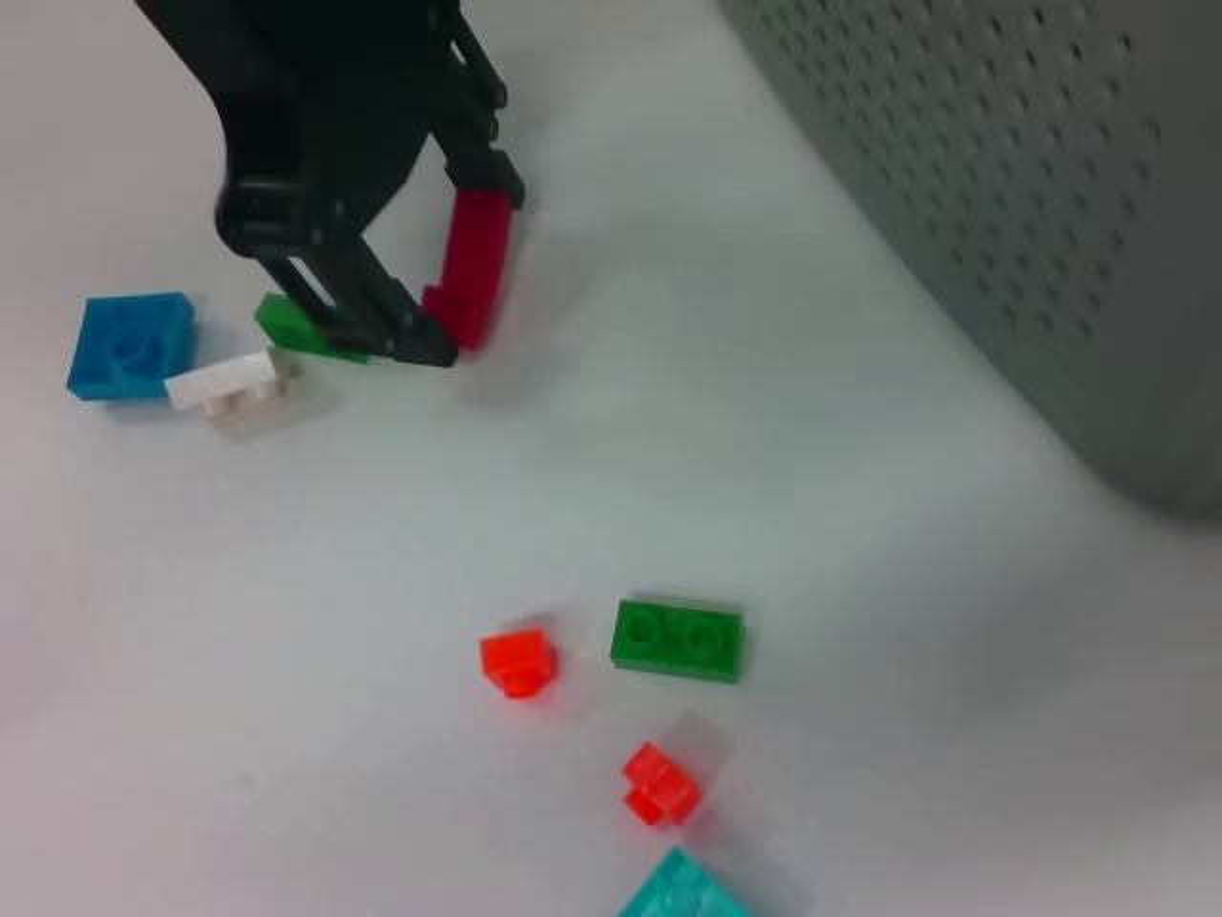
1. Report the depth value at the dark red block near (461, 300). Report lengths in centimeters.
33.9cm
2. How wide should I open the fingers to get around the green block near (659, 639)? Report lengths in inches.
0.6in
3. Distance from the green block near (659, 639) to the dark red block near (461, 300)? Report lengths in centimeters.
12.0cm
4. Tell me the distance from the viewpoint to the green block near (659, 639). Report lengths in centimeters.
28.4cm
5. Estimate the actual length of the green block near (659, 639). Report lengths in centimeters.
3.1cm
